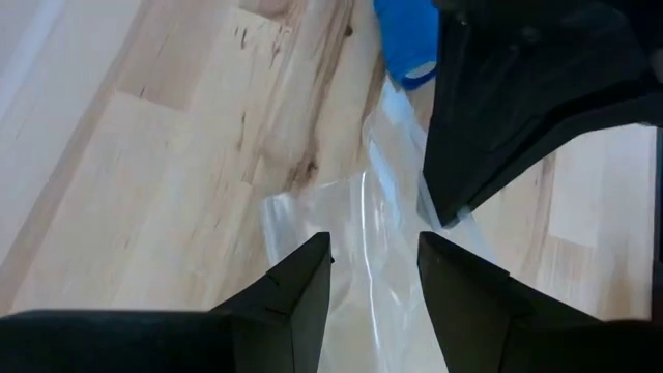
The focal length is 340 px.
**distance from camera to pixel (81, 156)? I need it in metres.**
0.190

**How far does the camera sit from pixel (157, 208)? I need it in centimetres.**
19.4

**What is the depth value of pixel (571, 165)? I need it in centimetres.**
26.6

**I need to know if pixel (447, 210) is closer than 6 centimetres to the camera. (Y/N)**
N

